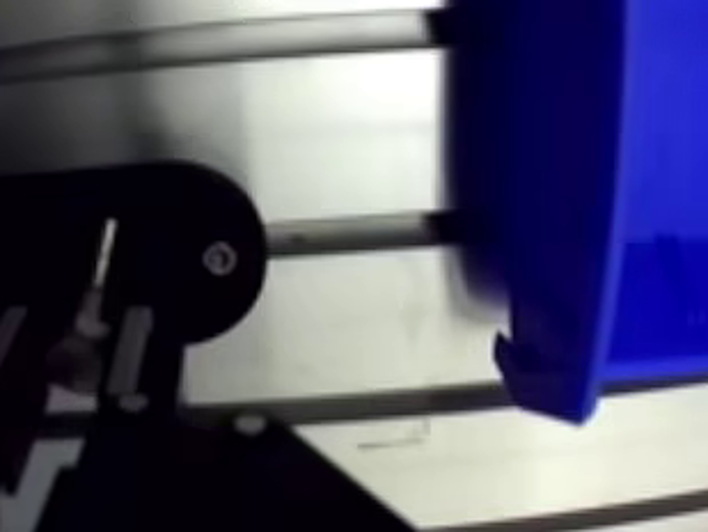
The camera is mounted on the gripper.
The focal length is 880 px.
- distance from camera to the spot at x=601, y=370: 6.0in
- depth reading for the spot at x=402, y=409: 9.6in
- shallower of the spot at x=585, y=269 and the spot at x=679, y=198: the spot at x=585, y=269
